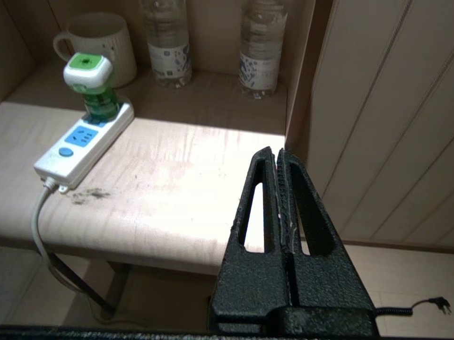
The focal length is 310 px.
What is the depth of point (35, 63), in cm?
61.2
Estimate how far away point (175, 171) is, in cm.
46.2
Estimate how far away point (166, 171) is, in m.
0.462
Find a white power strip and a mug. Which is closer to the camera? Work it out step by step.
White power strip: at (65, 163), depth ≈ 41.8 cm
Mug: at (91, 39), depth ≈ 48.5 cm
Compare the depths: 41.8 < 48.5
Answer: white power strip
